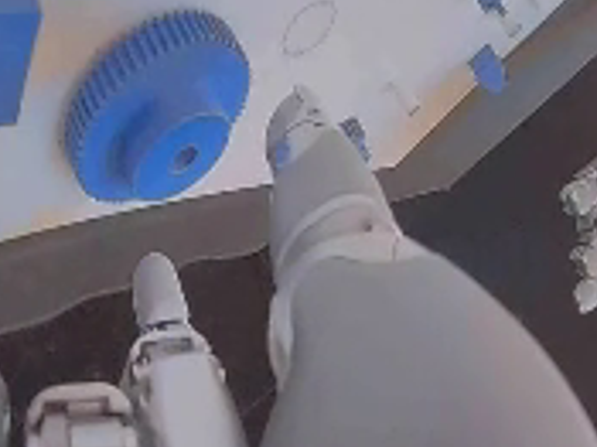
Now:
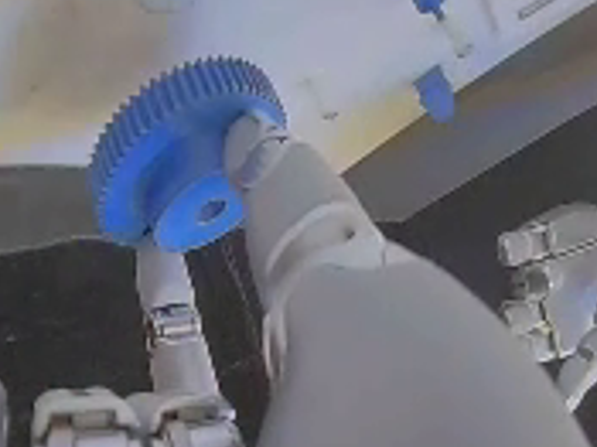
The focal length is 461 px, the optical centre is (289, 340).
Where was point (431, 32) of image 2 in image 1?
[486, 20]
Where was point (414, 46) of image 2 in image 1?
[471, 33]
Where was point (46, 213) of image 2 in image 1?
[178, 238]
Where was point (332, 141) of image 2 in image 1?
[407, 129]
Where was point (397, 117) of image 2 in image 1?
[455, 93]
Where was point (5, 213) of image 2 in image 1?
[147, 244]
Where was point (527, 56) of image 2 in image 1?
[560, 14]
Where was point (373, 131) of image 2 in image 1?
[436, 111]
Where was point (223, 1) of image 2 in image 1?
[340, 34]
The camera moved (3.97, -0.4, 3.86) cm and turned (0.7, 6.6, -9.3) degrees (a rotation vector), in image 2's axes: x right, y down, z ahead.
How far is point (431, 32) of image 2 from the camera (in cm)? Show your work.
Same point in image 1: (486, 20)
Lens distortion: too large to triangulate
Depth ≈ 21.9 cm
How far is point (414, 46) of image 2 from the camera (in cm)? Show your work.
Same point in image 1: (471, 33)
Lens distortion: too large to triangulate
Depth ≈ 22.6 cm
